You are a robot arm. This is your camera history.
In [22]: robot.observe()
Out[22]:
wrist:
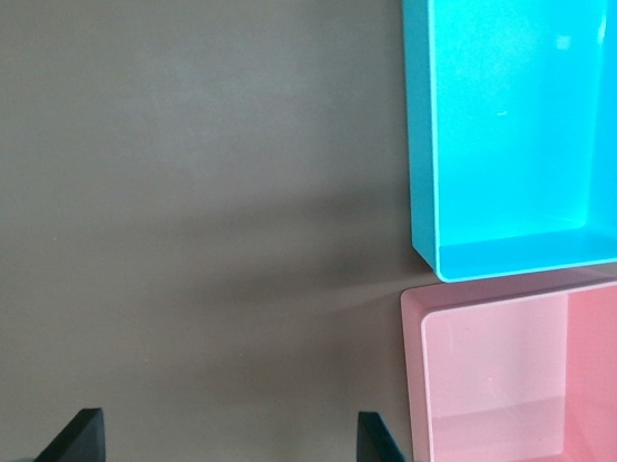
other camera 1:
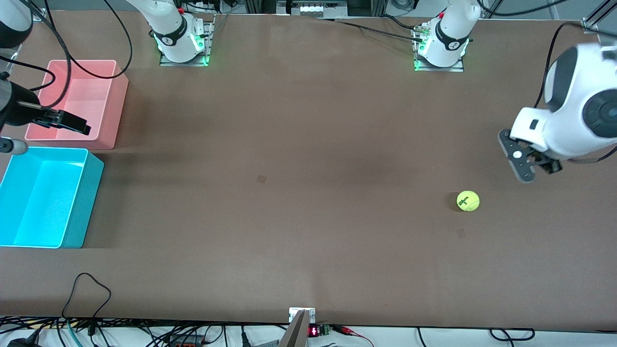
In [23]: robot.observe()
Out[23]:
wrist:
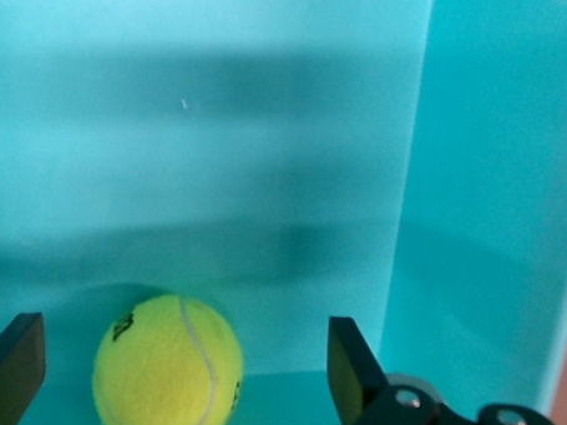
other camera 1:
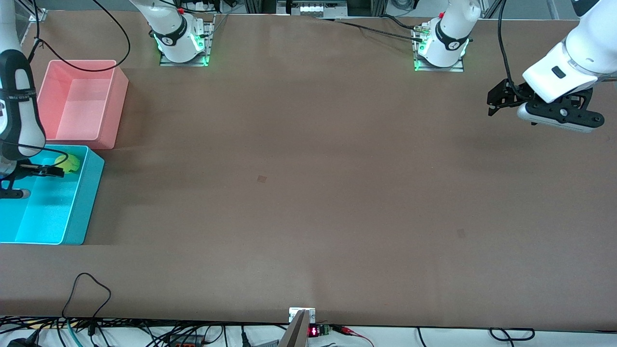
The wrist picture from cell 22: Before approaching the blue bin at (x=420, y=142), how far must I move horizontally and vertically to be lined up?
Right: 7.1 inches / up: 6.2 inches
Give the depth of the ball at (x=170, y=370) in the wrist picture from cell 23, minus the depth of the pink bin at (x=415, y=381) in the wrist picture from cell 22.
-13.7 inches
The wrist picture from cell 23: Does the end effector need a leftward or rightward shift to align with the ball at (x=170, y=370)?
Left
